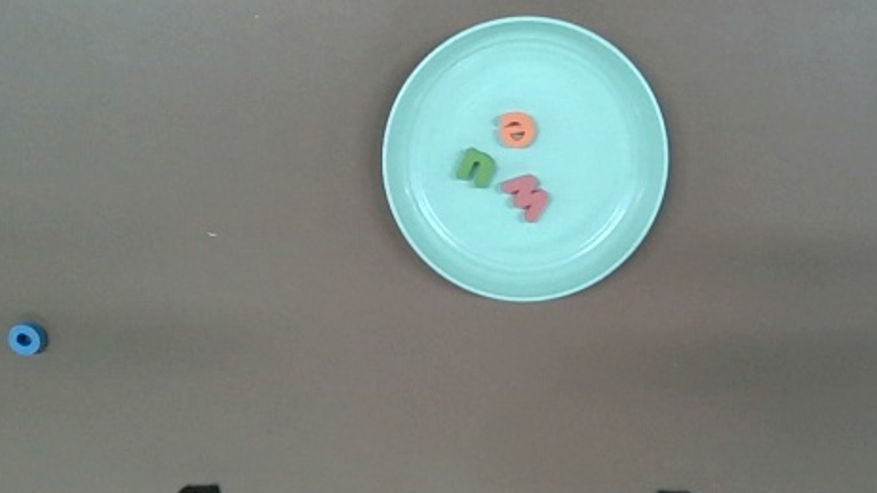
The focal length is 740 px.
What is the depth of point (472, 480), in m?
0.596
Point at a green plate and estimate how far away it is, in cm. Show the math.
Pixel: (451, 244)
Opposite edges: (383, 159), (668, 159)
Span in pixels = 668 - 383 = 285 px
Real span ≈ 19.8 cm
Depth = focal length × real span / span in pixels = 740 × 19.8 / 285 = 51.4 cm
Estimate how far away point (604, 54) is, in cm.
49.8
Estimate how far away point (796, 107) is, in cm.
52.4
